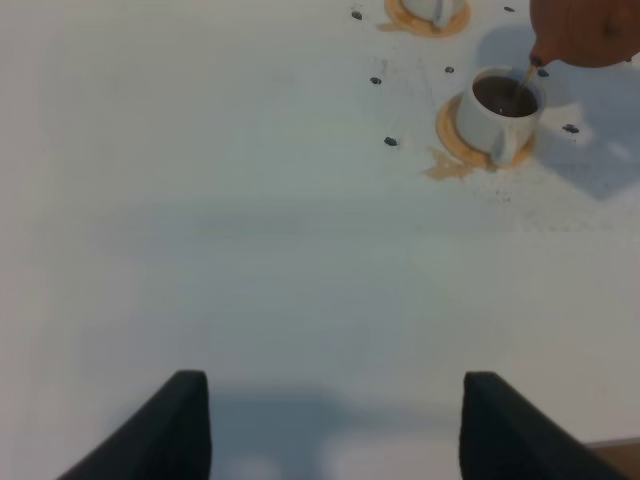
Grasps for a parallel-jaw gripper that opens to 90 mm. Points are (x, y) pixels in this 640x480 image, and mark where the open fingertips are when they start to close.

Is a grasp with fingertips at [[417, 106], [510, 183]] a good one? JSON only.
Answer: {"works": false, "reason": "slips"}

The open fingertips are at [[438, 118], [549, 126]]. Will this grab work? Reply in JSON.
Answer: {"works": true}

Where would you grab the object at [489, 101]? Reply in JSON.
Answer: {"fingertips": [[443, 105], [544, 143]]}

